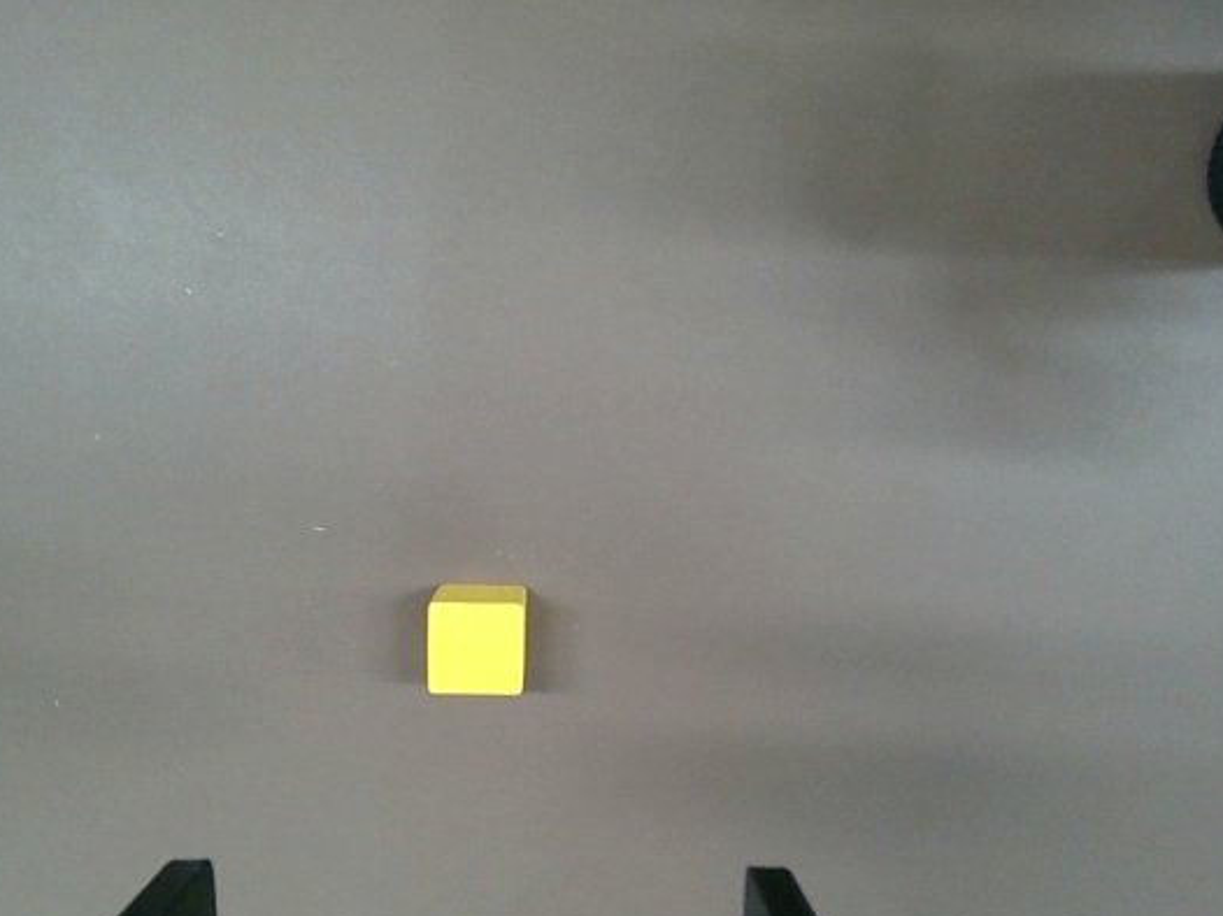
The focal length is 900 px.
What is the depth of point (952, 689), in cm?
51.8
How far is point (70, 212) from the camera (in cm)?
47.4
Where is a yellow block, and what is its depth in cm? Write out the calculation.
Position in the image: (477, 621)
Edges: (428, 639), (524, 639)
Span in pixels = 524 − 428 = 96 px
Actual span ≈ 4.9 cm
Distance = focal length × actual span / span in pixels = 900 × 4.9 / 96 = 45.9 cm
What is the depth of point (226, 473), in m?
0.50
